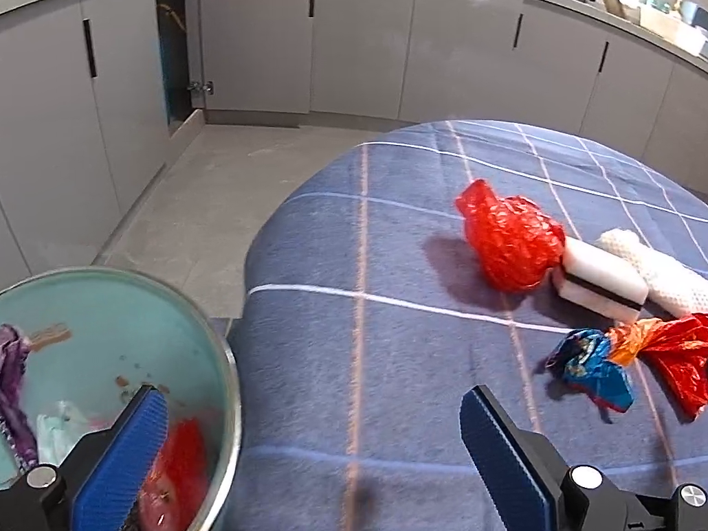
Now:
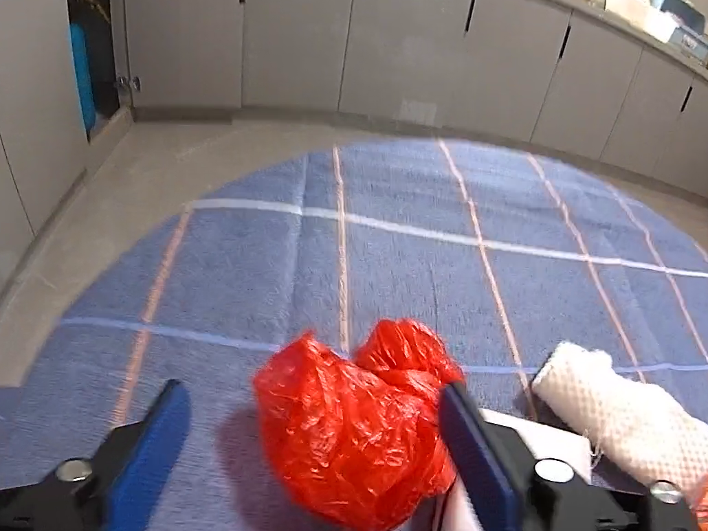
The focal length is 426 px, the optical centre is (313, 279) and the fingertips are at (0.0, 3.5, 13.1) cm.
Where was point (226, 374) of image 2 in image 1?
[420, 221]
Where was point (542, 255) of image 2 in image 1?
[589, 192]
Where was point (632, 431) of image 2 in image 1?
[657, 275]
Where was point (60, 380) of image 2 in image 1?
[311, 220]
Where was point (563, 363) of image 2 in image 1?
[609, 234]
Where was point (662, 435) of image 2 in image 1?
[678, 280]
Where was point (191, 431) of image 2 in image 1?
[409, 245]
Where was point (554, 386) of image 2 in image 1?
[605, 245]
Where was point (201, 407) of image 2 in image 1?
[410, 235]
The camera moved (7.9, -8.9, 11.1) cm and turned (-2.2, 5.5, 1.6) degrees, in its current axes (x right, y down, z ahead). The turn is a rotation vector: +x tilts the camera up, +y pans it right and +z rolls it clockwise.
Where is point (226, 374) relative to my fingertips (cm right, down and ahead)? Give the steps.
In image 1: (420, 221)
Lens distortion: small
Without the rotation = (420, 221) rotated by (2.2, -5.5, -1.6) degrees = (376, 203)
Parallax in y = 203 - 374 = -171 px
Pixels from centre = 203 - 279 = -76 px
Depth = (focal length · move down - pixels from centre · move ahead) / parallax = (426 · (-8.9) - (-76) · 11.1) / (-171) = (-3791.4 - (-843.6)) / (-171) = -2947.8 / (-171) = 17.2 cm
Right of the camera ≈ -3.6 cm
Down from the camera ≈ 4.0 cm
From the fingertips = (right, down, depth) - fingertips = (-3.6, 4.0, 17.2) - (0.0, 3.5, 13.1) = (-3.6, 0.5, 4.1) cm
Would the fingertips close on that exact spot? no
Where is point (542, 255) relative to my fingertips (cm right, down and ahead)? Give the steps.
In image 1: (589, 192)
Lens distortion: too large to triangulate
Estimated depth ≈ 25.5 cm
Right of the camera ≈ 15.4 cm
Down from the camera ≈ -1.6 cm
From the fingertips = (right, down, depth) - fingertips = (15.4, -1.6, 25.5) - (0.0, 3.5, 13.1) = (15.4, -5.1, 12.4) cm
Would the fingertips close on that exact spot? no
